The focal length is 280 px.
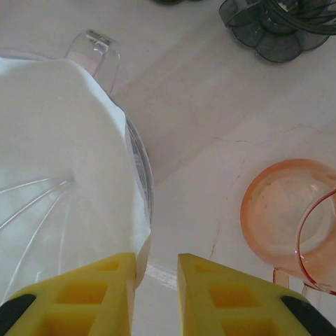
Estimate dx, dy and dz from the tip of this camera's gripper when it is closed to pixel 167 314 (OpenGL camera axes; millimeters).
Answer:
(3, -114, -183)

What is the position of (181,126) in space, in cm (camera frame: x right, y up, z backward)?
(1.3, 3.9, -26.3)

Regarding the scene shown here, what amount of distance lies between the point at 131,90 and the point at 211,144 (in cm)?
9.2

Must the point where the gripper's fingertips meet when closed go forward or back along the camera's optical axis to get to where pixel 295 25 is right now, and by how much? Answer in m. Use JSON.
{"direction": "forward", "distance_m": 0.089}

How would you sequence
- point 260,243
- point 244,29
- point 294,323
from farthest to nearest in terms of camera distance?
point 260,243
point 244,29
point 294,323

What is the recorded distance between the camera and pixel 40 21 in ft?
0.824

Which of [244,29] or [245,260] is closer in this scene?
[244,29]

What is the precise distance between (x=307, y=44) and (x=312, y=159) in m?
0.105

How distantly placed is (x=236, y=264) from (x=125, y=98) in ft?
0.641

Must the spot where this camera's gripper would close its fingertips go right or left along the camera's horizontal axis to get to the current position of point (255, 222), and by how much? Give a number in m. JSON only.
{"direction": "right", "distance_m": 0.088}

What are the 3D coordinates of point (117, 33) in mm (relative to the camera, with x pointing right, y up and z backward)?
(-48, 127, -255)

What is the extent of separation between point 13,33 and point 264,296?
0.973 ft

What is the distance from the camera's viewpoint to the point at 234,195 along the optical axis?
27.0cm

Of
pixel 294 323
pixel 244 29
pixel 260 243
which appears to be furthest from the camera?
pixel 260 243

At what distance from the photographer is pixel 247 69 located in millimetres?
262

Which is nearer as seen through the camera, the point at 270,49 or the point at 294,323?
the point at 294,323

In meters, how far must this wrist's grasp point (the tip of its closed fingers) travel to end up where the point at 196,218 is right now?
0.180

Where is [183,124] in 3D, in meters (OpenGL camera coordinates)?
(0.015, 0.042, -0.263)

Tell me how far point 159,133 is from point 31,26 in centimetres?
15.8

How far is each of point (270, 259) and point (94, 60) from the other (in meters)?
0.255

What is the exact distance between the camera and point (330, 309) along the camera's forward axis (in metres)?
0.282

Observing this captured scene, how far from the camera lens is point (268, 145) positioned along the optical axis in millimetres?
268

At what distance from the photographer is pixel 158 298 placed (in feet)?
0.904

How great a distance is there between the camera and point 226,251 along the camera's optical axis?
274 millimetres

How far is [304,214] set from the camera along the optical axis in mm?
266

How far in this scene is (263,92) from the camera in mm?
264
